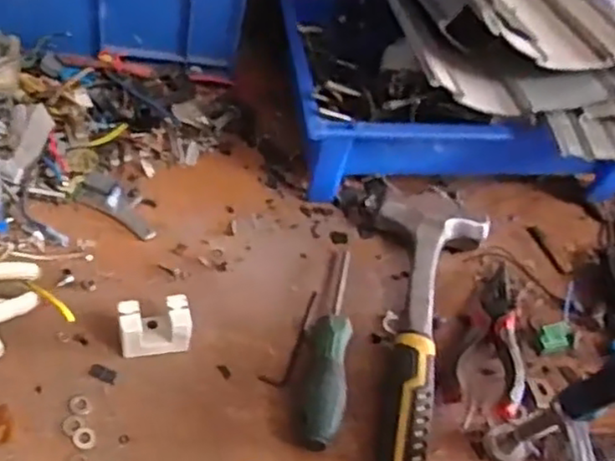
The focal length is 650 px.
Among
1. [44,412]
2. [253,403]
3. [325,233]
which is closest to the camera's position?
[44,412]

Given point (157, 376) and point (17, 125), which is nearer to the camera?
point (157, 376)

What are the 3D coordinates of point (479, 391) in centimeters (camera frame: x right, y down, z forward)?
(12.4, 12.6, 52.8)

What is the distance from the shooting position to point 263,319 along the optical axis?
533mm

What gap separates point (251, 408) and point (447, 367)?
0.152 meters

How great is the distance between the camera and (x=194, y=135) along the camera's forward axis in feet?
2.143

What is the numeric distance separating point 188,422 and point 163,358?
0.055m

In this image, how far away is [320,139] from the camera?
568mm

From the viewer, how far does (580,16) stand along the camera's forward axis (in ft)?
2.009

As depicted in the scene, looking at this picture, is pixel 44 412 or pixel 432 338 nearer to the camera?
pixel 44 412

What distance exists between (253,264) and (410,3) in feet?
0.797

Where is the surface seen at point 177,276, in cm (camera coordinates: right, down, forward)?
(-11.1, 3.9, 53.8)

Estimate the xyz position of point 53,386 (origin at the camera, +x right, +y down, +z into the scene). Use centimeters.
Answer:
(-19.0, 11.6, 44.9)

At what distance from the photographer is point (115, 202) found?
569 mm

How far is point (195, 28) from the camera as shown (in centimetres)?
67.9

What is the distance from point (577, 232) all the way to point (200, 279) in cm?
34.5

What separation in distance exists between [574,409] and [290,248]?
0.254 metres

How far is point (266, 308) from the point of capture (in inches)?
21.29

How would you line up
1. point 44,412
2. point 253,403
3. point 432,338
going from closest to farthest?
1. point 44,412
2. point 253,403
3. point 432,338

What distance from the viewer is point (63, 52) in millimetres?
674

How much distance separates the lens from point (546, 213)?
67.1 centimetres

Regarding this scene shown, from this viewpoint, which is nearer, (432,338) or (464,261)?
(432,338)

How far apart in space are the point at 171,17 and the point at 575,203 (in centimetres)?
42.4
